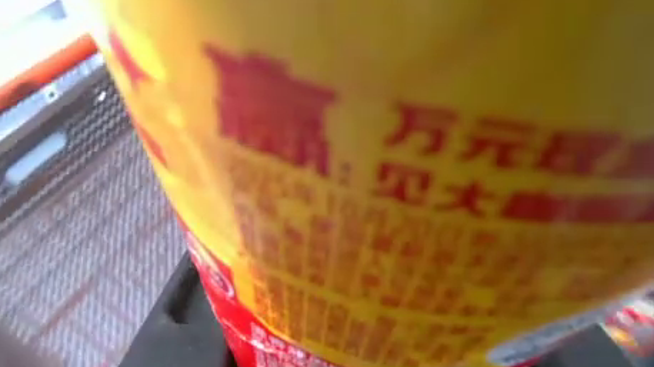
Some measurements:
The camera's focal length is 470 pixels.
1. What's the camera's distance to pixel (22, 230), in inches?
It's about 18.3 in away.
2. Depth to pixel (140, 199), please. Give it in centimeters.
49.2 cm, roughly.
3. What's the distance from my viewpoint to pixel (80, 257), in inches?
Somewhere near 18.0 in.
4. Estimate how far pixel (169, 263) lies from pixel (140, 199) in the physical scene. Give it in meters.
Straight line: 0.085 m.
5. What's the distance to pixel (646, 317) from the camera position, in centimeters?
Roughly 62.3 cm.
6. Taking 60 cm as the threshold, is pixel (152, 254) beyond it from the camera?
nope
